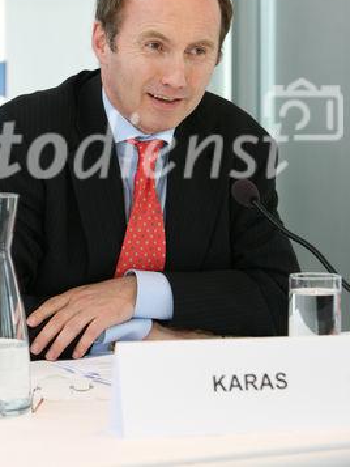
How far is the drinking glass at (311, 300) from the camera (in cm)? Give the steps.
Endpoints: (315, 272), (315, 335)
Physical size ≈ 8.1 cm
Size in pixels = 335 − 272 = 63 px
Focal length ≈ 3260 px
Distance = focal length × physical size ÷ size in pixels = 3260 × 8.1 ÷ 63 = 419.1 cm
